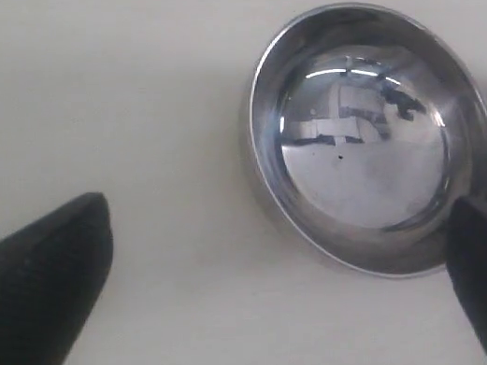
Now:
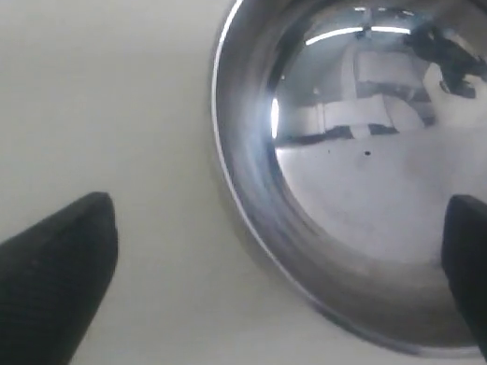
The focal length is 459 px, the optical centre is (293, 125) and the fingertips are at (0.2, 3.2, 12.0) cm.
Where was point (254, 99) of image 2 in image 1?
[269, 112]
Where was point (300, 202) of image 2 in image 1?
[296, 184]
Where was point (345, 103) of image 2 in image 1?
[330, 120]
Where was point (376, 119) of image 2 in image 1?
[350, 132]
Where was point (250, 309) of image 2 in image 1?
[257, 256]
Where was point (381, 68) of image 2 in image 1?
[356, 98]
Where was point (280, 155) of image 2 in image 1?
[285, 151]
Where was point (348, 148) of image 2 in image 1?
[327, 152]
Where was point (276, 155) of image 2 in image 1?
[282, 151]
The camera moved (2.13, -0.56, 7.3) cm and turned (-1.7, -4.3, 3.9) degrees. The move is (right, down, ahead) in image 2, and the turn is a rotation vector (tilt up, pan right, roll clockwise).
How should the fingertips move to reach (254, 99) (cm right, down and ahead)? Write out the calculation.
Match in image 1: (269, 112)
Lens distortion: small
With the camera's turn undone = (269, 112) rotated by (1.7, 4.3, -3.9) degrees = (302, 99)
Disparity in x = 302 - 254 = 48 px
Pixels from centre = 302 - 293 = 9 px
Depth = (focal length · move right - pixels from centre · move ahead) / disparity = (459 · 2.13 - 9 · 7.3) / 48 = (977.67 - 65.7) / 48 = 911.97 / 48 = 19.0 cm
Right of the camera = (x - centre x) · depth / focal length = (254 - 293) · 19.0 / 459 = -1.6 cm
Down from the camera = (y - centre y) · depth / focal length = (99 - 125) · 19.0 / 459 = -1.1 cm
Offset = (right, down, depth) - fingertips = (-1.6, -1.1, 19.0) - (0.2, 3.2, 12.0) = (-1.8, -4.3, 7.0) cm
Is that point where the fingertips would close? no
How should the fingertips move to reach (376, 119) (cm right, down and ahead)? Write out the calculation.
Match in image 1: (350, 132)
Lens distortion: small
With the camera's turn undone = (350, 132) rotated by (1.7, 4.3, -3.9) degrees = (385, 113)
Disparity in x = 385 - 376 = 9 px, too small to triangulate
Depth by eye ≈ 20.7 cm
Right of the camera = (x - centre x) · depth / focal length = (376 - 293) · 20.7 / 459 = 3.7 cm
Down from the camera = (y - centre y) · depth / focal length = (119 - 125) · 20.7 / 459 = -0.3 cm
Offset = (right, down, depth) - fingertips = (3.7, -0.3, 20.7) - (0.2, 3.2, 12.0) = (3.5, -3.5, 8.7) cm
Is that point where the fingertips would close? no
